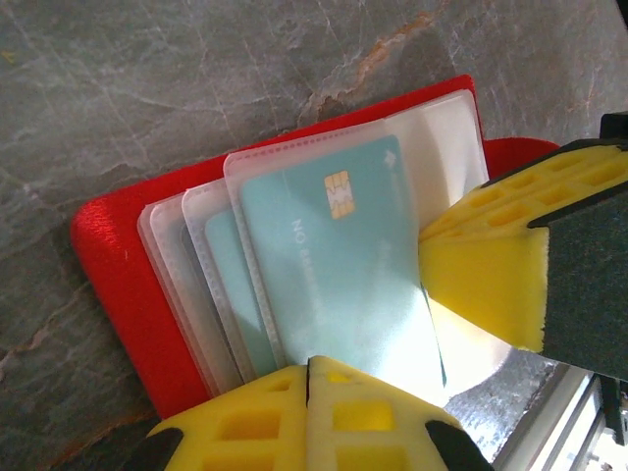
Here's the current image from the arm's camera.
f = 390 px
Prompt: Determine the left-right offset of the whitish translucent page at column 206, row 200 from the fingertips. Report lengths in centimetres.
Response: About 2.2 cm left.

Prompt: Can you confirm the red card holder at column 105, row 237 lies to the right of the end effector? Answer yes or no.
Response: no

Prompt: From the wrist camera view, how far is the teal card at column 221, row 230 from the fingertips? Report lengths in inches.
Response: Roughly 1.7 in.

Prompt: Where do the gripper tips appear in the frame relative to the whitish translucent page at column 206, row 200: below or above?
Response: The gripper tips appear below the whitish translucent page at column 206, row 200 in the frame.

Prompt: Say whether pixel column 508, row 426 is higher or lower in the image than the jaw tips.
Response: Pixel column 508, row 426 is lower in the image.

